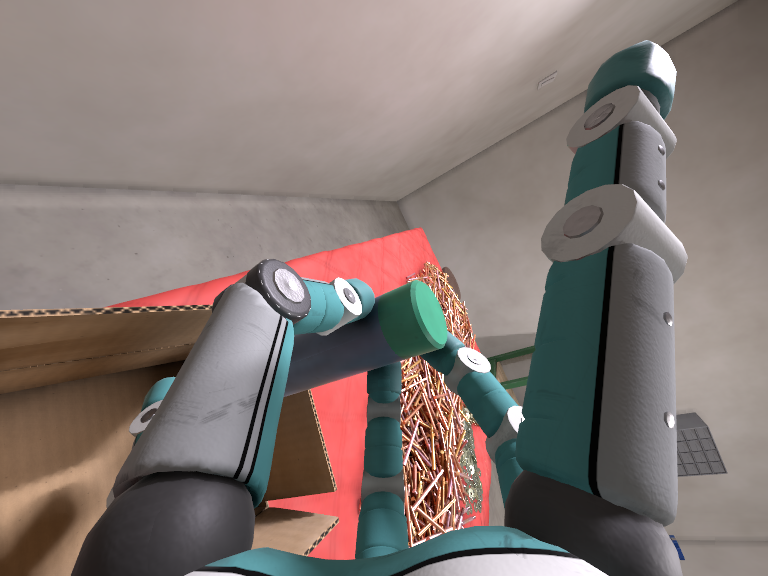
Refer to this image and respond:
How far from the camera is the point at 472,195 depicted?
8.011 ft

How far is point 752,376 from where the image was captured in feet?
6.792

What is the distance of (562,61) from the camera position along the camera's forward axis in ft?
4.342

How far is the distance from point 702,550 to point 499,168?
3521mm

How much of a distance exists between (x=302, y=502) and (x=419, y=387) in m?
0.331

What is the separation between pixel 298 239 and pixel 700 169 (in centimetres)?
256.4

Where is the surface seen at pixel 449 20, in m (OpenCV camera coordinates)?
(0.161, -0.659, 0.724)

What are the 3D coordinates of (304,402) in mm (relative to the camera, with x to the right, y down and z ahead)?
(-66, 95, 243)

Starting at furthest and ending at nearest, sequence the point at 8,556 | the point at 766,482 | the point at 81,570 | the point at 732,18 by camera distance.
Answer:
1. the point at 766,482
2. the point at 732,18
3. the point at 8,556
4. the point at 81,570

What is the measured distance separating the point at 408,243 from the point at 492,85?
77.2 cm

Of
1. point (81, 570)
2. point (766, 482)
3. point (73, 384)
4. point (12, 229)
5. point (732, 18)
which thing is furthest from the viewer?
point (766, 482)

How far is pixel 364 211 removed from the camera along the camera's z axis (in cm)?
199.9

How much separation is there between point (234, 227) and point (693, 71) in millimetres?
2784

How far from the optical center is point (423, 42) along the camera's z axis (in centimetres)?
75.8

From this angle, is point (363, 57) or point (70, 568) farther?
point (363, 57)

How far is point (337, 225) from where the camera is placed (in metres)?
1.619

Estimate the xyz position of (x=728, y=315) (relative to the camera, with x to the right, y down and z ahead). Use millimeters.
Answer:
(2386, 190, 2035)

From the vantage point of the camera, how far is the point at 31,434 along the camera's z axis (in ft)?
0.691

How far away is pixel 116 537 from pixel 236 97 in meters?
0.811

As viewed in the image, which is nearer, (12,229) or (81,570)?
(81,570)

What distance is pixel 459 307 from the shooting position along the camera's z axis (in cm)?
112.6

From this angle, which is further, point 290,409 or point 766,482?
point 766,482

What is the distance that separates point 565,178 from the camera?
218.0 cm
